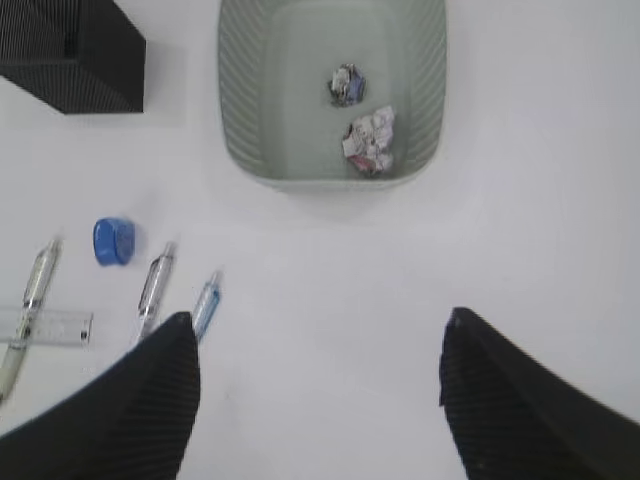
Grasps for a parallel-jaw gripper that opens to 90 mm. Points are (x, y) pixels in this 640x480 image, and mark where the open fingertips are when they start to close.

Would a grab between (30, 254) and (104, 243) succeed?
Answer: No

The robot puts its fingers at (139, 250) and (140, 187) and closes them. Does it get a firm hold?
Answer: No

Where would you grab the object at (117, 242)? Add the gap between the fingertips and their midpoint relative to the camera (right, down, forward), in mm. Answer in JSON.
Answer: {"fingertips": [[117, 276], [120, 212]], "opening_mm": 53, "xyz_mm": [-169, 20, 410]}

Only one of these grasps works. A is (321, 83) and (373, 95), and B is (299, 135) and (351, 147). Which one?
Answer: A

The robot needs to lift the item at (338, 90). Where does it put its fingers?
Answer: [[324, 75], [374, 97]]

